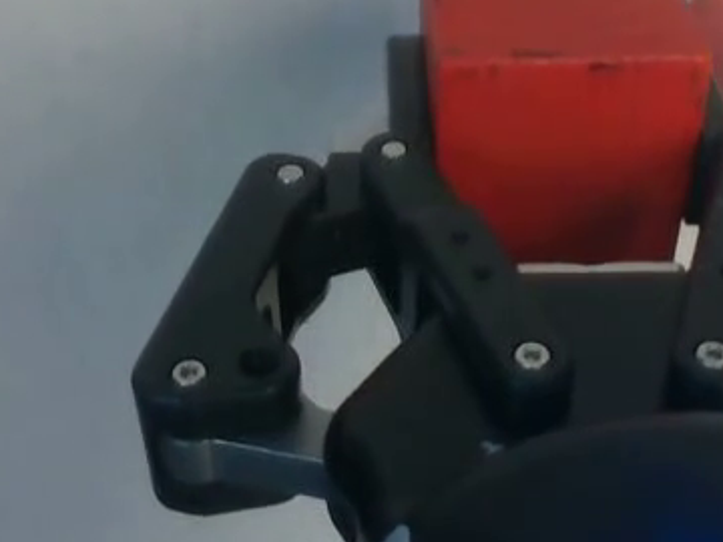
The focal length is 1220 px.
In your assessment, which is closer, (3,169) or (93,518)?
(3,169)

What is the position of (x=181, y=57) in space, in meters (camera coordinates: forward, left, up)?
(0.346, 0.051, 0.060)

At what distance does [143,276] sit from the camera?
0.389 meters

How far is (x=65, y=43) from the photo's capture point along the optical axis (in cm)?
34.3

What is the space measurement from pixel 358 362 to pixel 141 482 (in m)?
0.094

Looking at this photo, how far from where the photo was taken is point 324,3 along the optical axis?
0.338 meters

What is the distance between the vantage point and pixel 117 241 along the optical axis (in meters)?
0.381

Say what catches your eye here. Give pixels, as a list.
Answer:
- cube [561, 79]

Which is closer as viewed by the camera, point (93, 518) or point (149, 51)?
point (149, 51)

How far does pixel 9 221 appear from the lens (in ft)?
1.233

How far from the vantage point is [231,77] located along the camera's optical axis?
1.148 feet

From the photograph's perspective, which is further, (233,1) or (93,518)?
(93,518)

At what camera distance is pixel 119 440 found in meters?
0.429

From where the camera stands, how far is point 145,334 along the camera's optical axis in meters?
0.403

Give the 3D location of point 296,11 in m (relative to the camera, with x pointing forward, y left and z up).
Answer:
(0.339, 0.018, 0.072)

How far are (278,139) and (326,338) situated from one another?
0.077m

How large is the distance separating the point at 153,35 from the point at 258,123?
3.9 centimetres
